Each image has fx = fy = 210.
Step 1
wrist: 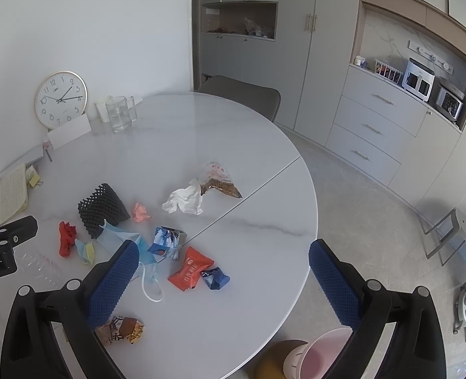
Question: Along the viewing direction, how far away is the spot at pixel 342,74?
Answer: Around 1415 mm.

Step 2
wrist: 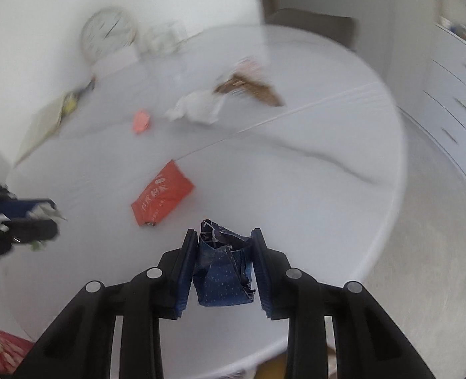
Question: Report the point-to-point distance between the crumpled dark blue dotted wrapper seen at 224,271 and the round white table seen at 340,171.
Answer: Around 188 mm.

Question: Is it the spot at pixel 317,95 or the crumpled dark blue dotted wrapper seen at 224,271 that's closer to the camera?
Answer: The crumpled dark blue dotted wrapper seen at 224,271.

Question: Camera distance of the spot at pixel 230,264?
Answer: Around 91 mm.

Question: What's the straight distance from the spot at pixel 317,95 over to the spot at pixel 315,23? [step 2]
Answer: Around 526 mm.

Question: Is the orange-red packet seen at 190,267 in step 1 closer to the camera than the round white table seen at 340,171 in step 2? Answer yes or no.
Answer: No.

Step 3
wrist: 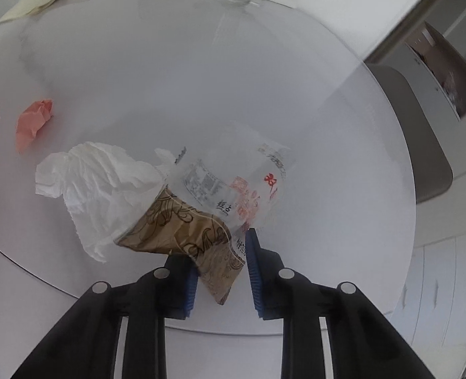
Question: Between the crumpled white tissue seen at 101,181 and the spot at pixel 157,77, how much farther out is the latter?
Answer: Around 71 mm.

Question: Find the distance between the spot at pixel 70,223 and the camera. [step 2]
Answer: Around 238 mm.

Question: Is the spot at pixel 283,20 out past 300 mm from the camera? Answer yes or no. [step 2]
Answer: Yes.

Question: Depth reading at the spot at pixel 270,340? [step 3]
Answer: Around 143 mm.

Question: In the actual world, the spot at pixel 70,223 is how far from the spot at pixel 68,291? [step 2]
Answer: Around 108 mm.

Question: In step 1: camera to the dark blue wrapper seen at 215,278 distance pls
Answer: Around 315 mm.

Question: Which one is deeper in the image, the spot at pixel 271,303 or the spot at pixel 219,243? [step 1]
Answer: The spot at pixel 219,243.

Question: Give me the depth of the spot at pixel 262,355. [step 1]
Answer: Around 610 mm.

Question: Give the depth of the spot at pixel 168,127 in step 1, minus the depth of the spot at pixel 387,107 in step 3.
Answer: 310 mm.

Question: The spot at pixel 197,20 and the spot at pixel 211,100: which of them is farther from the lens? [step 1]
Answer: The spot at pixel 197,20.

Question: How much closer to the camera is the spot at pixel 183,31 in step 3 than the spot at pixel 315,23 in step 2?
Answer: 291 mm.

